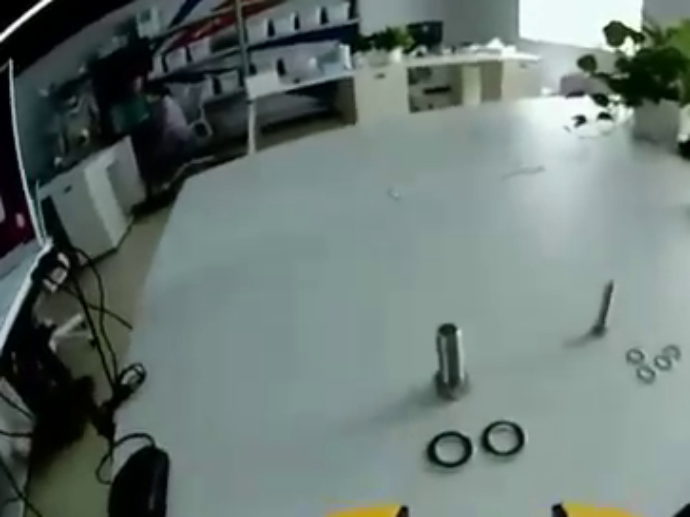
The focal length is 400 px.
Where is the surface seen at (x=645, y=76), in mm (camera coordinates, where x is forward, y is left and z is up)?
(696, -652, 480)

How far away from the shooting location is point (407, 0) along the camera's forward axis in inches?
175.35

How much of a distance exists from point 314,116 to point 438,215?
464.8 cm

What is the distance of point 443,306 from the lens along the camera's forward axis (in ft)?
1.34

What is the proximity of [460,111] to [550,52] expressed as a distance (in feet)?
9.47

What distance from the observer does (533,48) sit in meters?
3.34

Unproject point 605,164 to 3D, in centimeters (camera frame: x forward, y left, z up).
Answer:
(67.7, -50.3, 21.4)

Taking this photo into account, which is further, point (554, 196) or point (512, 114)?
point (512, 114)

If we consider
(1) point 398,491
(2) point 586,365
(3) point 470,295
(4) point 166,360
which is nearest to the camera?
(1) point 398,491

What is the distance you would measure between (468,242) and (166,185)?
12.582ft

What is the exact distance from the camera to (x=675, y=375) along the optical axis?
0.841 ft

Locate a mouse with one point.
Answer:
[137,502]

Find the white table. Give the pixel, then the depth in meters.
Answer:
(314, 246), 0.582 meters

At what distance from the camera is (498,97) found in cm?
303.8

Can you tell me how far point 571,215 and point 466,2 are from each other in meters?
4.93

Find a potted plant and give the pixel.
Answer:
(660, 73)

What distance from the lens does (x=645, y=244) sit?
1.402 feet

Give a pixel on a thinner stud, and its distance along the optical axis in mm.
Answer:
[603, 308], 308 mm

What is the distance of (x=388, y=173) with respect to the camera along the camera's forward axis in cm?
76.9

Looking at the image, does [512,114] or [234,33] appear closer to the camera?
[512,114]

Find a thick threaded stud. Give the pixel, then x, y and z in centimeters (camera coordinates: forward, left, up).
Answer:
[449, 360], at (29.0, -7.8, -7.7)

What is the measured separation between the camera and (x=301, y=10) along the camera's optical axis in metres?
4.38
